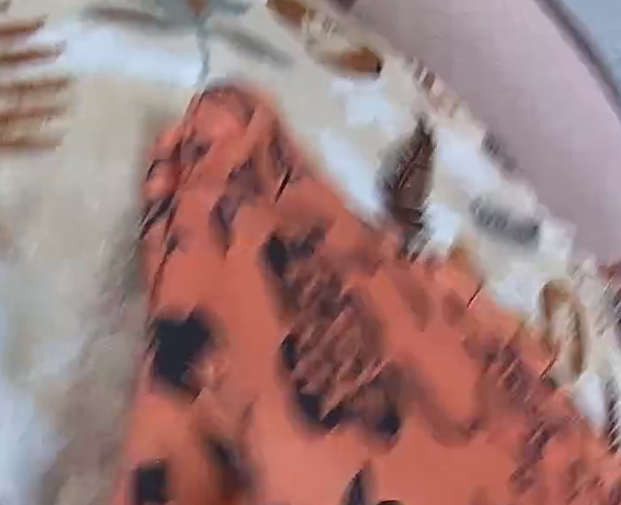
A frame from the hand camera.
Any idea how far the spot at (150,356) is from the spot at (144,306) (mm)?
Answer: 41 mm
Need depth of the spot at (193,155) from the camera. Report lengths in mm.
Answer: 183 mm
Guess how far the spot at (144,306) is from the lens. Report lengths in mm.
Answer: 161 mm
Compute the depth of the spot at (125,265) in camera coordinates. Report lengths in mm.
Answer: 165 mm
